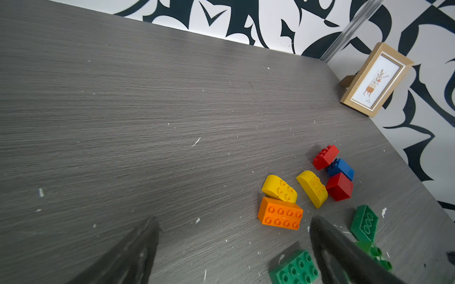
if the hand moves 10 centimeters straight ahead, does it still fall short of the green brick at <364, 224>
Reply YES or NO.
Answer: YES
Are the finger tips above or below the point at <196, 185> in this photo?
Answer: Below
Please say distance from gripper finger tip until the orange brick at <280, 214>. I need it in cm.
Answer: 16.7 centimeters
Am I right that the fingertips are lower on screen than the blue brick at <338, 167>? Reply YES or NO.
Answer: YES
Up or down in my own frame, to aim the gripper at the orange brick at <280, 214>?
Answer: Down
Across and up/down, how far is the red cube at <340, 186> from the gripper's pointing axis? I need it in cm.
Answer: 21.0 centimeters right and 13.2 centimeters down
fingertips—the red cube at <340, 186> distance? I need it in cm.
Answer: 30.1 centimeters
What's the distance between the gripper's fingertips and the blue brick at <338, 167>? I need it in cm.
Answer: 33.0 centimeters
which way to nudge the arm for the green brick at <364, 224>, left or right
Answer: Right
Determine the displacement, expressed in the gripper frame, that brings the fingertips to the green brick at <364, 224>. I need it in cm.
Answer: 25.0 centimeters right, 18.6 centimeters down and 13.5 centimeters forward
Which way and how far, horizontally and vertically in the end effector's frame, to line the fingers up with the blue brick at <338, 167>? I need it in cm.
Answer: 22.6 centimeters right and 11.8 centimeters down
